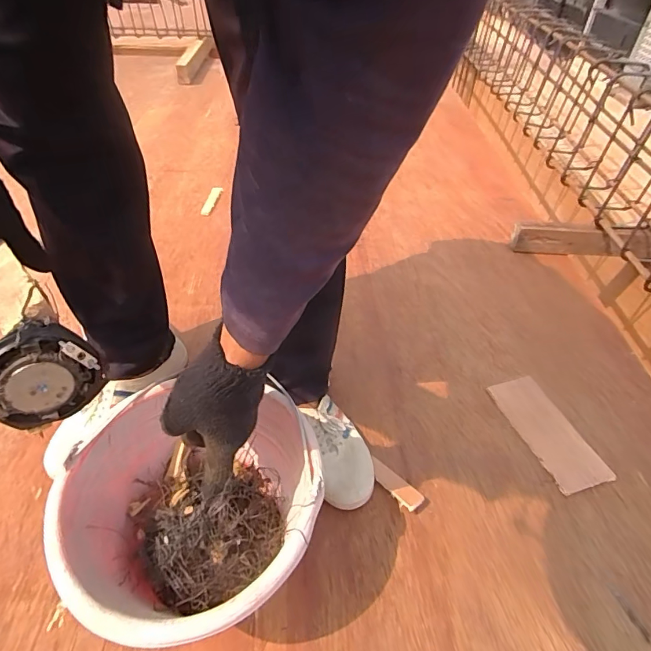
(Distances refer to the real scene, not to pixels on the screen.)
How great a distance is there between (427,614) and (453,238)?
31.66 inches

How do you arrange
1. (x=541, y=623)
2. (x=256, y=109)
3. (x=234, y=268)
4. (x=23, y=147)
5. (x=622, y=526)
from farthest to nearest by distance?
1. (x=622, y=526)
2. (x=541, y=623)
3. (x=23, y=147)
4. (x=234, y=268)
5. (x=256, y=109)

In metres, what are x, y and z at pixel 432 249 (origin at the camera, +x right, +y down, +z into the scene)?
(0.247, -0.176, 0.991)

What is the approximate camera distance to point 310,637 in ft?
1.487

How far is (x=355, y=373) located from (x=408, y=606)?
13.16 inches

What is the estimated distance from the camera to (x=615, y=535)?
55.8 centimetres

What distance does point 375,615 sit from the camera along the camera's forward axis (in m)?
0.471

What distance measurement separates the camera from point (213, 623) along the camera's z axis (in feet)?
1.069

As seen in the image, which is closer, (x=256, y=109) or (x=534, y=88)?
(x=256, y=109)

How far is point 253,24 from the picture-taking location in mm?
354

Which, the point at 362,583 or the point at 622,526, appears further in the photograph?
the point at 622,526

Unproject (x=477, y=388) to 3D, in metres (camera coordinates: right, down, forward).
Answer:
(0.251, 0.105, 0.708)

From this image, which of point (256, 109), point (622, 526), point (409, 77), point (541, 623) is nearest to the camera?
point (409, 77)

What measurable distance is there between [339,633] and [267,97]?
50.7 centimetres

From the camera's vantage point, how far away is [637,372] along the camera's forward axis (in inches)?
30.06

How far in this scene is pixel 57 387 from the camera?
29.2 cm

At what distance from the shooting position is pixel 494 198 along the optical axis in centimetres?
121.3

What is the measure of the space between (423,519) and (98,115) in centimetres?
59.4

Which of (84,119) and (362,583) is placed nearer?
(84,119)

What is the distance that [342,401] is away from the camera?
0.678 metres

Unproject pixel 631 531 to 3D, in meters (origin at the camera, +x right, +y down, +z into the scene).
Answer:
(0.402, 0.271, 0.563)

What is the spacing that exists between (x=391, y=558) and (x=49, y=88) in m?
0.616

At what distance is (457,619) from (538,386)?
0.380 meters
